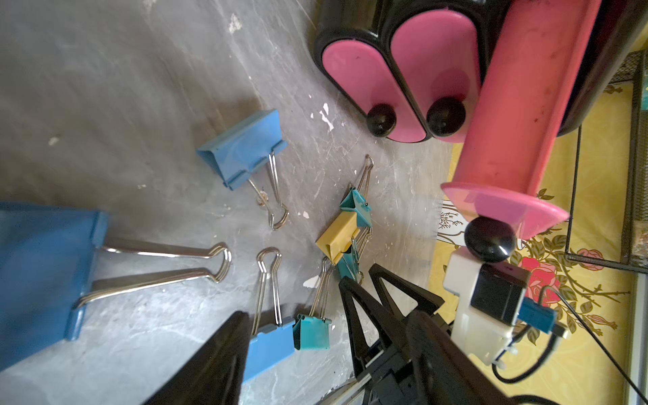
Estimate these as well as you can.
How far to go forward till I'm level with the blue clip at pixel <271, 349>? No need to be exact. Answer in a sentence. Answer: The gripper's remaining advance to be level with the blue clip at pixel <271, 349> is 4 cm.
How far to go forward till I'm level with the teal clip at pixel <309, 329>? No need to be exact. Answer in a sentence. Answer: The gripper's remaining advance to be level with the teal clip at pixel <309, 329> is 7 cm.
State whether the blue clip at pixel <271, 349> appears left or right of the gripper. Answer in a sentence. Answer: Measured against the claw, the blue clip at pixel <271, 349> lies left.
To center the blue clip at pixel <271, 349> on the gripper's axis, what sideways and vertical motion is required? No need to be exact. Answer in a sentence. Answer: The alignment correction needed for the blue clip at pixel <271, 349> in the tool frame is 4 cm left and 8 cm down.
